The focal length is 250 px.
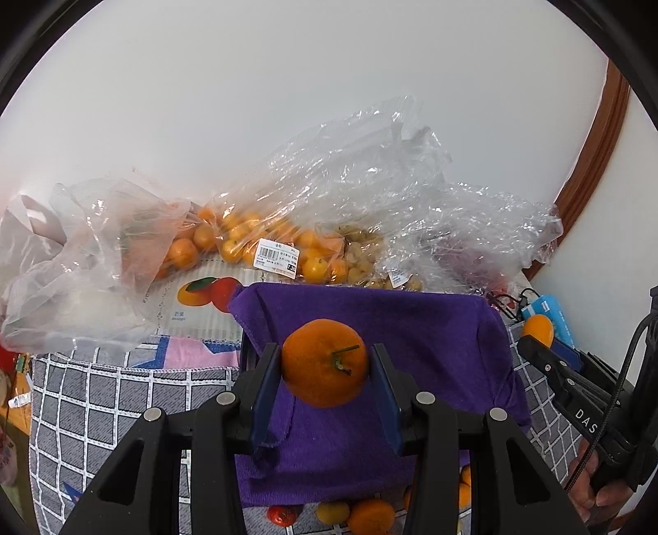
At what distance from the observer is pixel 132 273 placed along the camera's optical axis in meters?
0.176

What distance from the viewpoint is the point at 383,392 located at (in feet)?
0.274

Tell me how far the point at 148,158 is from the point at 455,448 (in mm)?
410

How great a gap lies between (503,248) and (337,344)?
0.282 meters

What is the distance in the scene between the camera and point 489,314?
30.7 centimetres

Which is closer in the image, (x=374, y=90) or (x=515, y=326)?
(x=374, y=90)

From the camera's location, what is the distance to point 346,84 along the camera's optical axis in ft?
0.771

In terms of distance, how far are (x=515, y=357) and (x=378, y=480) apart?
0.978 feet

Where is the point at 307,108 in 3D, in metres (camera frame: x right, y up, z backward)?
(-0.021, 0.218, -0.256)

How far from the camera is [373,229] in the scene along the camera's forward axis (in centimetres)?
32.0

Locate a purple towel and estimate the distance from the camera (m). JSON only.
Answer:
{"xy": [411, 329], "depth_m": 0.296}

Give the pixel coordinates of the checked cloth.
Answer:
(103, 403)

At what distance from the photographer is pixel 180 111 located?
22.1cm

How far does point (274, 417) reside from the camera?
20.0 centimetres

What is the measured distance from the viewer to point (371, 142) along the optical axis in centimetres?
22.6

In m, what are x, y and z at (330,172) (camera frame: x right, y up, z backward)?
(0.007, 0.128, -0.267)

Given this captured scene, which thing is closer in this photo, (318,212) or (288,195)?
(288,195)

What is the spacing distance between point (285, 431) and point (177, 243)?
246 mm

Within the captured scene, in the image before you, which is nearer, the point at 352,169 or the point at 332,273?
the point at 352,169

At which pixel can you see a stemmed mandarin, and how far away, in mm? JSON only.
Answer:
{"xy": [325, 362], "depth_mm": 97}
